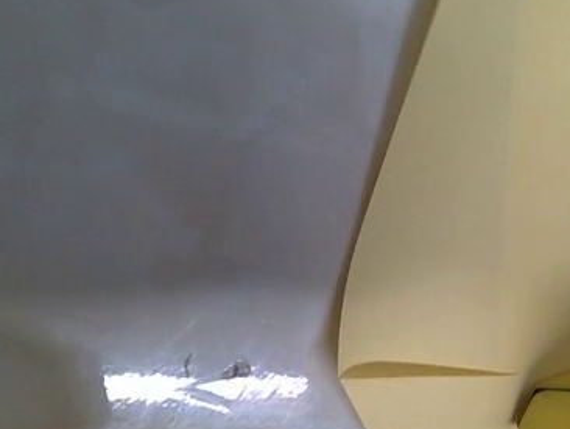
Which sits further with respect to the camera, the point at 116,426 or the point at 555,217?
the point at 555,217

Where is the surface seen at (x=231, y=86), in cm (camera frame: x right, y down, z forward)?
(-0.8, -2.0, 10.0)

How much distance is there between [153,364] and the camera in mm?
105

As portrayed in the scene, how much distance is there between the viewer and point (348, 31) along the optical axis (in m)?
0.107

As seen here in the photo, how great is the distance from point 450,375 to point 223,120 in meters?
0.082

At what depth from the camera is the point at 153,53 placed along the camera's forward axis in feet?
0.307

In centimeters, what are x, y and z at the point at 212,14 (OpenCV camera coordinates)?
(-1.1, -3.0, 9.6)

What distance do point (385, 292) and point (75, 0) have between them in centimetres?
7.6

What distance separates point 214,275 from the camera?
0.106 m

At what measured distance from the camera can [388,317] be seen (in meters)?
0.127

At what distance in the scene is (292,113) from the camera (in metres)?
0.106

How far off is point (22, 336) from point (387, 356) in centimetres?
7.2

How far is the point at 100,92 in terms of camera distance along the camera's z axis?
0.300ft

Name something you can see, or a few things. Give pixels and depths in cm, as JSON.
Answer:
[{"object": "paper", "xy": [539, 203], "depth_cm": 14.0}]

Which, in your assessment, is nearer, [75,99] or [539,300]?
[75,99]

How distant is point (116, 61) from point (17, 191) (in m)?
0.023

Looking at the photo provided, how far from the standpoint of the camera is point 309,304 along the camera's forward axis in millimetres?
117

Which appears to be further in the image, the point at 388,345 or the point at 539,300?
the point at 539,300
